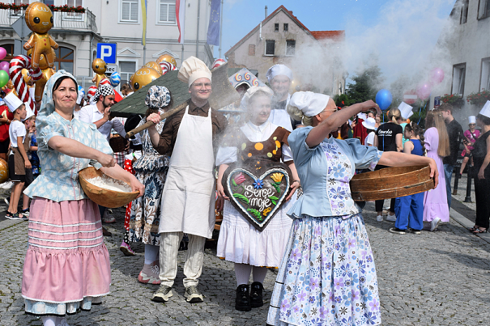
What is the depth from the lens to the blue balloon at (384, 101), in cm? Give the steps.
Opposite edges: (383, 88), (383, 110)
Real span parallel to the image plane ≈ 24.4 cm
Apparent span = 110 - 88 = 22 px
Focal length ≈ 560 px
Distance from the camera = focal length × real span / apparent span = 560 × 24.4 / 22 = 621.1 cm
